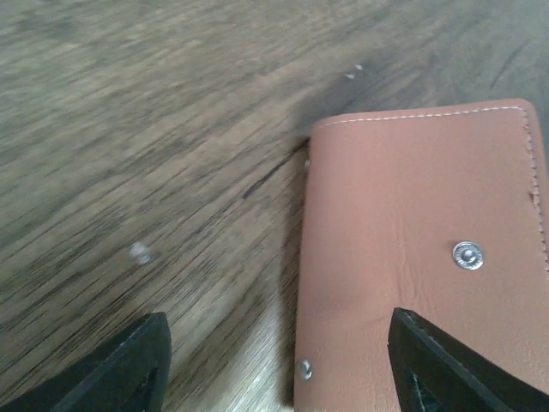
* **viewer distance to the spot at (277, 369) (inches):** 4.6
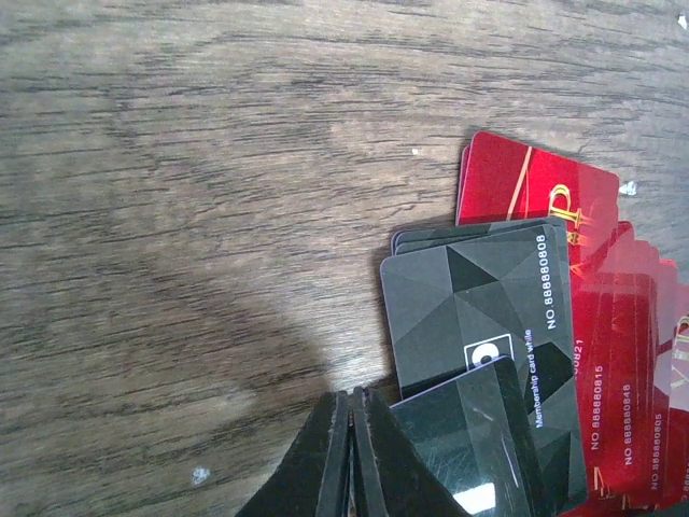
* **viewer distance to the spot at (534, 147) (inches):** 5.2
